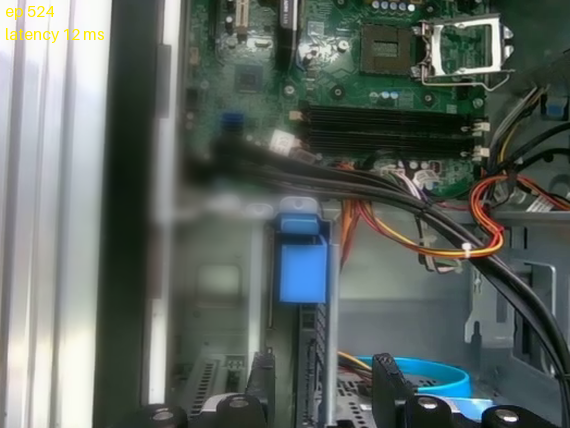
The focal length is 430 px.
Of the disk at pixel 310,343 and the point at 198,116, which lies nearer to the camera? the disk at pixel 310,343
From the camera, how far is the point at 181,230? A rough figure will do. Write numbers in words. thirty-five centimetres
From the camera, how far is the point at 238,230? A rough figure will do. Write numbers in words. thirty-five centimetres
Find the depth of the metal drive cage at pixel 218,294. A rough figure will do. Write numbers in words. thirty-five centimetres
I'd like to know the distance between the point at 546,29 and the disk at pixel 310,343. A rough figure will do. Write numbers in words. twenty-seven centimetres
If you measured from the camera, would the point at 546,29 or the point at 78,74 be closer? the point at 546,29
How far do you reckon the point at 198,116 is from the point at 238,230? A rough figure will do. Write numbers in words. ten centimetres
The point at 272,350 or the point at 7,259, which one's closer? the point at 272,350
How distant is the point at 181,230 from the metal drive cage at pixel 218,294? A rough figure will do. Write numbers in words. six centimetres
